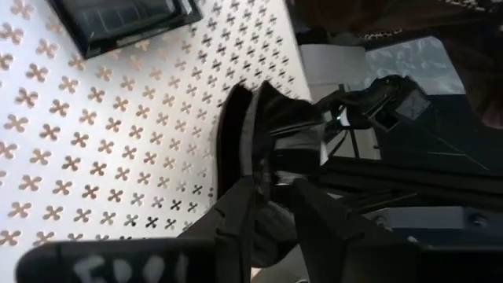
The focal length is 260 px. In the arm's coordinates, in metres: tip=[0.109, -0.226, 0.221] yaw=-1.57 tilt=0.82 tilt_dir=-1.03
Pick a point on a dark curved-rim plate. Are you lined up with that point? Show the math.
Dark curved-rim plate: at (245, 134)
Spot straight below the gripper: (199, 178)
Gap right in the image ~ 0.004 m
Gap up in the image ~ 0.025 m
Image right, in the arm's axes = (cos(yaw), sin(yaw)) = (cos(-1.57), sin(-1.57)) = (0.001, -1.000)
Image up, in the arm's axes = (-sin(yaw), cos(yaw)) = (1.000, 0.001)
Move = gap right * image right + gap up * image up = 0.004 * (0.001, -1.000) + 0.025 * (1.000, 0.001) = (0.025, -0.004) m
Goal = tip + move = (0.109, -0.226) + (0.025, -0.004) = (0.134, -0.230) m
Length of the move = sqrt(0.025**2 + (-0.004)**2) = 0.025 m
Lined up (within 0.02 m)? 0.025 >= 0.02, so no
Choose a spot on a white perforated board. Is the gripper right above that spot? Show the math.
White perforated board: at (94, 141)
Spot straight below the gripper: (199, 178)
Gap right in the image ~ -0.057 m
Gap up in the image ~ 0.021 m
Image right, in the arm's axes = (cos(yaw), sin(yaw)) = (cos(-1.57), sin(-1.57)) = (0.001, -1.000)
Image up, in the arm's axes = (-sin(yaw), cos(yaw)) = (1.000, 0.001)
Move = gap right * image right + gap up * image up = -0.057 * (0.001, -1.000) + 0.021 * (1.000, 0.001) = (0.021, 0.057) m
Goal = tip + move = (0.109, -0.226) + (0.021, 0.057) = (0.130, -0.169) m
Length of the move = sqrt(0.021**2 + 0.057**2) = 0.061 m
Lined up (within 0.02 m)? 0.061 >= 0.02, so no
